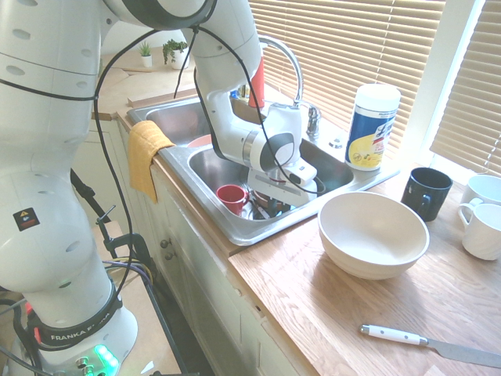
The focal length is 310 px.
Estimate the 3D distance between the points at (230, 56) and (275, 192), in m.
0.424
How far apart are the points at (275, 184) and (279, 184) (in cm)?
1.3
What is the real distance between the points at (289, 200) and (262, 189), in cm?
8.5
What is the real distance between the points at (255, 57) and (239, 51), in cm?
3.8
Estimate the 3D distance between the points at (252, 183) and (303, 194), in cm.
16.1
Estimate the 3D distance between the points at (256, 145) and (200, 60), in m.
0.212
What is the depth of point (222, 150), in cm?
69.2
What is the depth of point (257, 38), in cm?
47.2
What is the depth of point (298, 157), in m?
0.747
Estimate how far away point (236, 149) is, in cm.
66.3
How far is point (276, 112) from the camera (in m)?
0.668
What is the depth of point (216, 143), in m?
0.695
